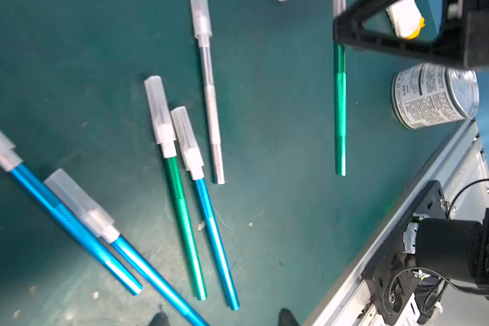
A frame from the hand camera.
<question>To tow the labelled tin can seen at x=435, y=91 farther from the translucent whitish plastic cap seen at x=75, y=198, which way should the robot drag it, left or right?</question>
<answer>right</answer>
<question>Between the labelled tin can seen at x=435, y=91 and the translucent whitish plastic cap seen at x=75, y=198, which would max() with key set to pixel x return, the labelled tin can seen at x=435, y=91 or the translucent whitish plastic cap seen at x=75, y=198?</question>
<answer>the labelled tin can</answer>
